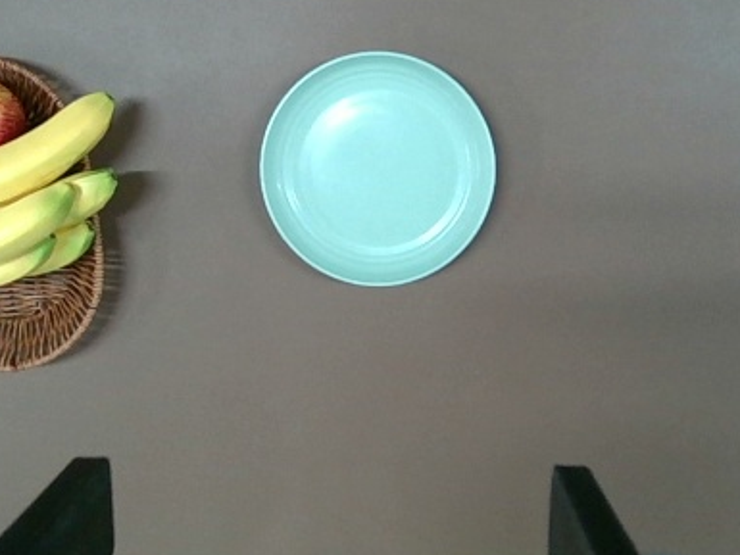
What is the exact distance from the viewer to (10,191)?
0.58 metres

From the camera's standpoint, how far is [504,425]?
0.70m

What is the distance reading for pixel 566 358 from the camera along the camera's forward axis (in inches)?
26.72

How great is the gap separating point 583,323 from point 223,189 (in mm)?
343

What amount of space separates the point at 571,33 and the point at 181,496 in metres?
0.56

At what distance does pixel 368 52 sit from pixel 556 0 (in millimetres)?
164

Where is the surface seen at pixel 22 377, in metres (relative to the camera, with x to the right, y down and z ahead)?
(-0.329, 0.094, 0.714)

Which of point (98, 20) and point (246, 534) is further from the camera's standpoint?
point (246, 534)

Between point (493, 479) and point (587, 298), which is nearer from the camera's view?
point (587, 298)

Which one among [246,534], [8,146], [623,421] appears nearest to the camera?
[8,146]

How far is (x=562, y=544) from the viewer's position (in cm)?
14.6

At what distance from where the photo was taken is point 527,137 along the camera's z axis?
2.083 feet

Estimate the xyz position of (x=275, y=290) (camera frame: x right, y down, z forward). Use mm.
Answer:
(-85, 11, 680)

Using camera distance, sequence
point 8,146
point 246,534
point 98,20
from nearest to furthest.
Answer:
point 8,146
point 98,20
point 246,534

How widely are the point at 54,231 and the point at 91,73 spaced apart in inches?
5.80

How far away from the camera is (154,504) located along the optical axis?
73.7cm

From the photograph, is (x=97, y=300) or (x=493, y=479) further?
(x=493, y=479)

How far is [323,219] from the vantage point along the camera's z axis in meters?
0.66

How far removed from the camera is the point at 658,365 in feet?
2.22

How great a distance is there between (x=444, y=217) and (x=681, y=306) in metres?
0.23

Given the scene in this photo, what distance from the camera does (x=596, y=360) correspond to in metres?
0.68

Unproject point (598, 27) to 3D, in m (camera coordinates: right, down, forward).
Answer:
(0.193, -0.211, 0.611)

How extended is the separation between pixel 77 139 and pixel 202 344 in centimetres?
21.7
